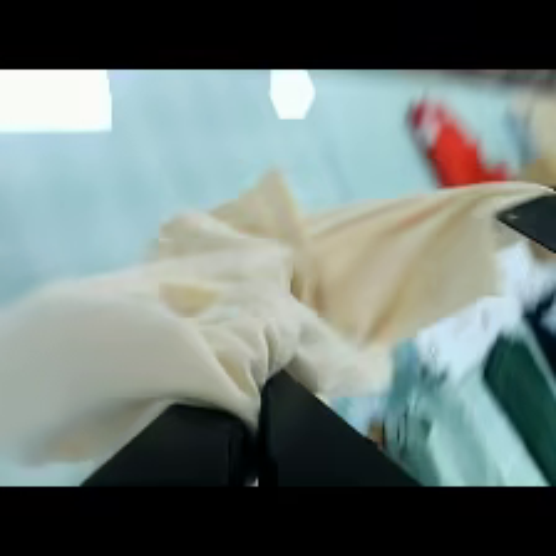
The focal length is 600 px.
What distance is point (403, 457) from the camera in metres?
0.801

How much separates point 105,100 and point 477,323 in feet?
2.918

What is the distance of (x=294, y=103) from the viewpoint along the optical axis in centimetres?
97.6

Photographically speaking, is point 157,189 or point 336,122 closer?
point 157,189

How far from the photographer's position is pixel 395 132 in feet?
4.034

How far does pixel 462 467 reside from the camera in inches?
33.68

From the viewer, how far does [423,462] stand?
2.654 feet

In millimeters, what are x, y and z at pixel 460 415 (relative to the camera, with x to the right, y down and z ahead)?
(308, 197, 914)

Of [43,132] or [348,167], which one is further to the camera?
[348,167]

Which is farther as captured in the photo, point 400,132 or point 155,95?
point 400,132

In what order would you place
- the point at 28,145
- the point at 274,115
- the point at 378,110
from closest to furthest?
the point at 28,145 < the point at 274,115 < the point at 378,110

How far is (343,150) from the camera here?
40.64 inches

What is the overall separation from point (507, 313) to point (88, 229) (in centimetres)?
108.6

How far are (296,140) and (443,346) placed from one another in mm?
461

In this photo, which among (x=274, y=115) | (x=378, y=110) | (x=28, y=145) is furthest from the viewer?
(x=378, y=110)

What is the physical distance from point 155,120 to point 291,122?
29.2 cm

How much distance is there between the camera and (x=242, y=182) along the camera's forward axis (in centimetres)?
77.9

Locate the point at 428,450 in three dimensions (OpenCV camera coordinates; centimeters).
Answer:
(23.3, 22.5, 82.2)

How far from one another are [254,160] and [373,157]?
0.365 m

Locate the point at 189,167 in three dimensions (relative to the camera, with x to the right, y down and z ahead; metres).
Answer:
(-0.083, -0.145, 0.718)

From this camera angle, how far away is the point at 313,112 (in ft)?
3.306

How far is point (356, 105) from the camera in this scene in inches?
44.93

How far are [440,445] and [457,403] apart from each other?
0.350 feet
